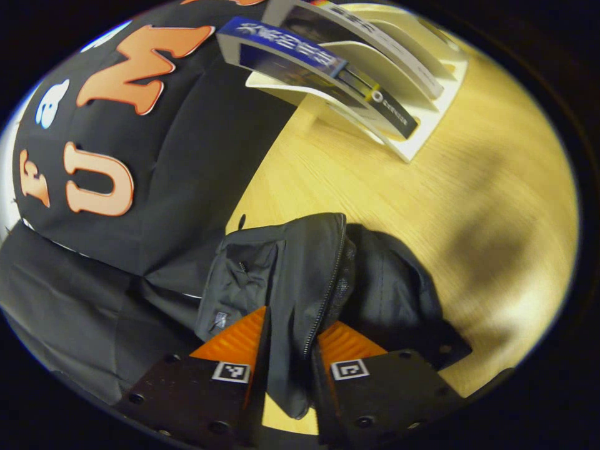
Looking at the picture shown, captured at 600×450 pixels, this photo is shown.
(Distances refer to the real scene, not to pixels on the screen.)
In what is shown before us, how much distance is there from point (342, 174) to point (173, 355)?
1.021ft

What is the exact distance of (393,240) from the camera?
0.621 ft

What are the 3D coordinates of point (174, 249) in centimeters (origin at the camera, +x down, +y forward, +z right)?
(12.2, 76.3, -56.2)

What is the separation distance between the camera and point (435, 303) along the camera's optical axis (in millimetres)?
124

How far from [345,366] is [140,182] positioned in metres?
0.727

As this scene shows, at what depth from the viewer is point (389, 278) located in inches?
5.42

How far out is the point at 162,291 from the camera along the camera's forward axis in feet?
2.573

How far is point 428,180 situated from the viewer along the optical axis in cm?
17.9

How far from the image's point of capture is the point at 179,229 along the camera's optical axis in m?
0.695

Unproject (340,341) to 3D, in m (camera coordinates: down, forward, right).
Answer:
(0.072, 0.091, 0.024)

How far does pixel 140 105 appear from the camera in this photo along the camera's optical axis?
1.023 feet

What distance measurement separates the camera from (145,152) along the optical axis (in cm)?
42.8

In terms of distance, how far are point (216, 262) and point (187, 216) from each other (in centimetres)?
38.8

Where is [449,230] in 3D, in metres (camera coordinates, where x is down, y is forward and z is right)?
(0.005, 0.150, 0.141)

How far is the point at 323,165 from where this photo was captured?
13.61 inches

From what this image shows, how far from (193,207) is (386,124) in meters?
0.675

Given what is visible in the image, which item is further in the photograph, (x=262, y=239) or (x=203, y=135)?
(x=203, y=135)

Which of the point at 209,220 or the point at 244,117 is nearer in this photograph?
the point at 244,117

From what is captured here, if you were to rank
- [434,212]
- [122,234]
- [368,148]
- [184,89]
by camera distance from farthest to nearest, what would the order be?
[122,234], [184,89], [368,148], [434,212]

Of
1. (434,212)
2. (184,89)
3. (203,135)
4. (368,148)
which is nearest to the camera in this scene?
(434,212)

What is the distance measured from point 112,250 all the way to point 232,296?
828mm

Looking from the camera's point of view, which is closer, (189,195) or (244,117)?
(244,117)

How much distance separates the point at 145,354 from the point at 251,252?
2.484ft
